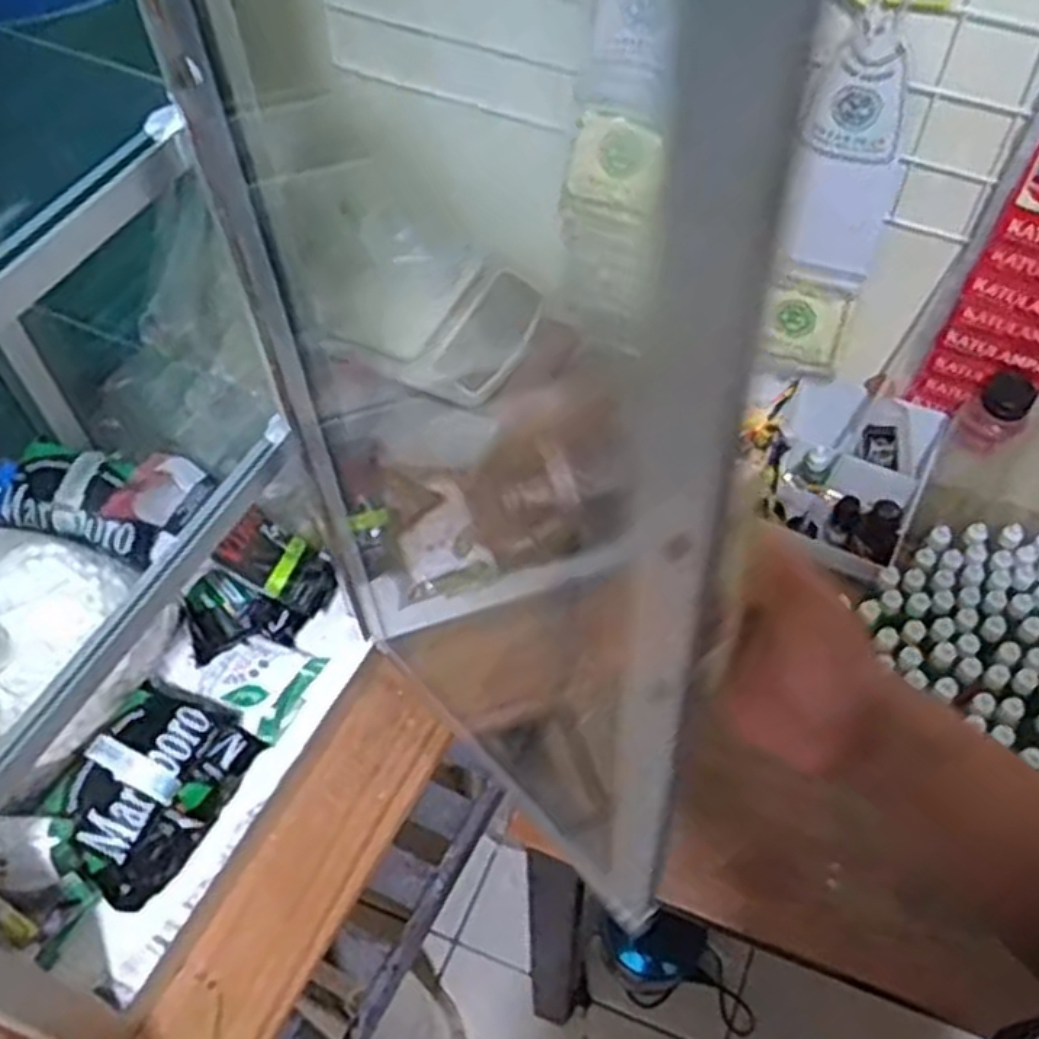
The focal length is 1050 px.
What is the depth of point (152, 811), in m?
0.65
